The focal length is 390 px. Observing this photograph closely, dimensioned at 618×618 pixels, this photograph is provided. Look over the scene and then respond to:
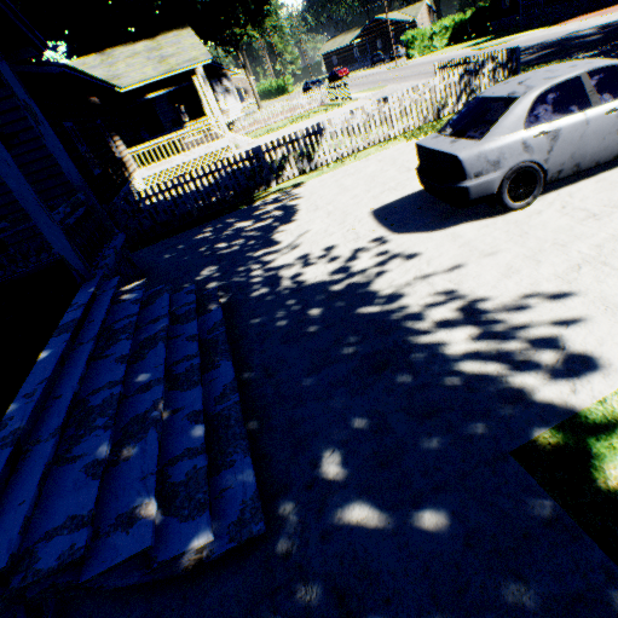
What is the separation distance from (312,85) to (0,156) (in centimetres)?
4438

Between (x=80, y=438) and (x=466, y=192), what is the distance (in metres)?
5.45

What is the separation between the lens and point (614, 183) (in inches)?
212

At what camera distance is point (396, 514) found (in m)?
2.71

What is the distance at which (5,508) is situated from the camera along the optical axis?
2702mm

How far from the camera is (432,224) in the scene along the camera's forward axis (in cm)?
629

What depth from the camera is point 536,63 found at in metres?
15.5

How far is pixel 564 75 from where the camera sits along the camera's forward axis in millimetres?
5099

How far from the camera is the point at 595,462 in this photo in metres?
2.49

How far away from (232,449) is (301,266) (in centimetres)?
372

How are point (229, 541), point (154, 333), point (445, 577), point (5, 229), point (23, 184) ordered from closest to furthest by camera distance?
point (445, 577)
point (229, 541)
point (154, 333)
point (23, 184)
point (5, 229)

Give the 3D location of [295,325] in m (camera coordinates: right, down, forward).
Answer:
(-0.16, 0.22, 5.16)

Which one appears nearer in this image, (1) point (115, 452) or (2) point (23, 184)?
(1) point (115, 452)

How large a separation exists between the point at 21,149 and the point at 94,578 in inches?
438

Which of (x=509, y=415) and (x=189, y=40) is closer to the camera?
(x=509, y=415)

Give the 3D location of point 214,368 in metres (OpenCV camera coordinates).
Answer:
(-1.09, 0.69, 4.68)

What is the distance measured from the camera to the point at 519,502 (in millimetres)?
2477

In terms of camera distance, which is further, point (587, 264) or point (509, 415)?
point (587, 264)

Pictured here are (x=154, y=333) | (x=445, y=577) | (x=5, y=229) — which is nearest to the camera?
(x=445, y=577)

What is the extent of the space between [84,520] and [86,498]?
0.59 ft

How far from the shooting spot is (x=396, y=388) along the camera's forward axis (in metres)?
3.65

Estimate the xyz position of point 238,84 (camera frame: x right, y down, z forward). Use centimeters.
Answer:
(-1378, -4508, 7723)

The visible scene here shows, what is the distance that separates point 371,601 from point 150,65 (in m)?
22.7
